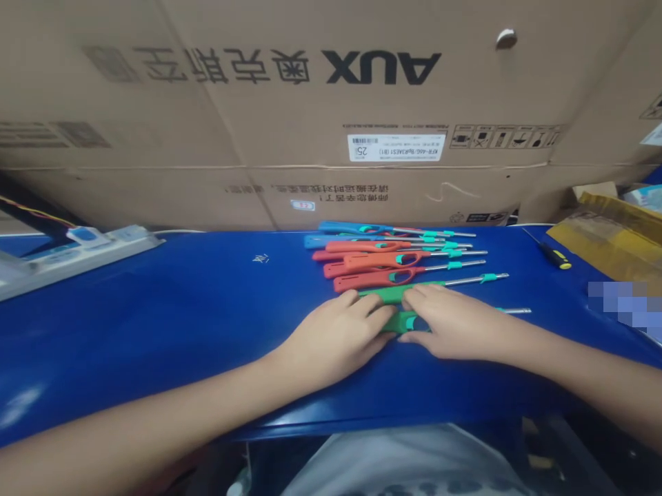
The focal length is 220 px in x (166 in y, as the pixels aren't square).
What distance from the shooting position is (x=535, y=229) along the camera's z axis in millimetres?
411

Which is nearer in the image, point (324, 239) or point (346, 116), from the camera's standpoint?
point (346, 116)

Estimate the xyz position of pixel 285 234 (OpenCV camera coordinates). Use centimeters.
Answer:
(-8.7, -3.5, 48.5)

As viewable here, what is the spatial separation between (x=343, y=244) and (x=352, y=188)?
137mm

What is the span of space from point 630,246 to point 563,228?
118 millimetres

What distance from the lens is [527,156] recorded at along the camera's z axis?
30.3 cm

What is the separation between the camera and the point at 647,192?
27.5 cm

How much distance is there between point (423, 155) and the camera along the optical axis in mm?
325

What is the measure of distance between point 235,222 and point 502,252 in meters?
0.54

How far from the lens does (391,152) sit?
1.081 feet

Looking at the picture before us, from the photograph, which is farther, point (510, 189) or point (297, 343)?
point (510, 189)

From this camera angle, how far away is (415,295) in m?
0.25

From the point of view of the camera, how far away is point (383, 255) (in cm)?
36.2

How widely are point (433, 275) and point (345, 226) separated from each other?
21.3 cm

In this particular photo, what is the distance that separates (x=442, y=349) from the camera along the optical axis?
0.20m

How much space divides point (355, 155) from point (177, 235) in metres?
0.43

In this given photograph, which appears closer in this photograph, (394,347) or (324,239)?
(394,347)

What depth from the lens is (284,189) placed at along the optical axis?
0.42 m

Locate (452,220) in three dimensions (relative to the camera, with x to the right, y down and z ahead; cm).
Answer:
(26.4, -8.0, 43.7)

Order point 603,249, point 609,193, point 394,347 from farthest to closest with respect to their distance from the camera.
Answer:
point 609,193 → point 603,249 → point 394,347

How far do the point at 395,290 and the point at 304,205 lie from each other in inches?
10.79

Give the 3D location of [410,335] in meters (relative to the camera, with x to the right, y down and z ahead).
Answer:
(0.095, 0.140, 0.251)

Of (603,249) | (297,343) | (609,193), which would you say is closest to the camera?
(297,343)
